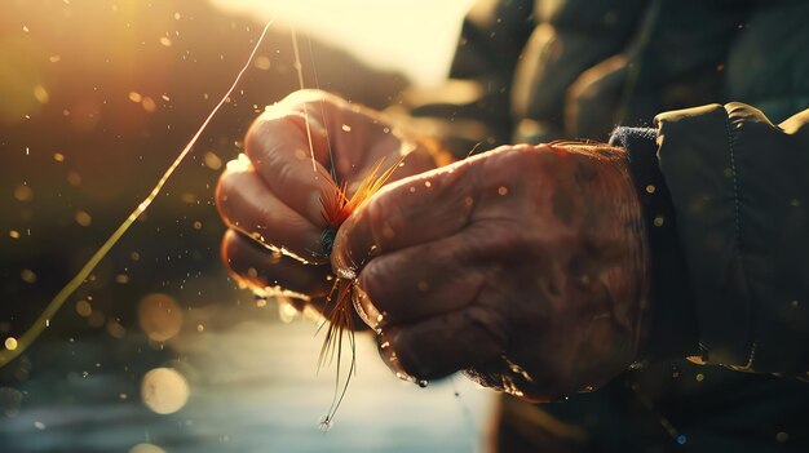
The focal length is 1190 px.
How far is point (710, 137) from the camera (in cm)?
46.2
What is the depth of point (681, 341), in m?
0.462
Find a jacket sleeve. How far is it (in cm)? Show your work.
Position in the image: (741, 232)
Edge pixels: (720, 106), (764, 372)
Size in the image = √((764 − 720)² + (372 − 106)²) = 270 px
True size ≈ 10.2 cm
Distance = focal length × true size / size in the image = 1190 × 10.2 / 270 = 45.0 cm
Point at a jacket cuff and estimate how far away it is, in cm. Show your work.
Position in the image: (662, 253)
Edge pixels: (639, 129), (677, 356)
Size in the image = √((677 − 639)² + (356 − 129)²) = 230 px
True size ≈ 8.9 cm
Distance = focal length × true size / size in the image = 1190 × 8.9 / 230 = 46.0 cm
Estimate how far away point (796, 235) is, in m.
0.447
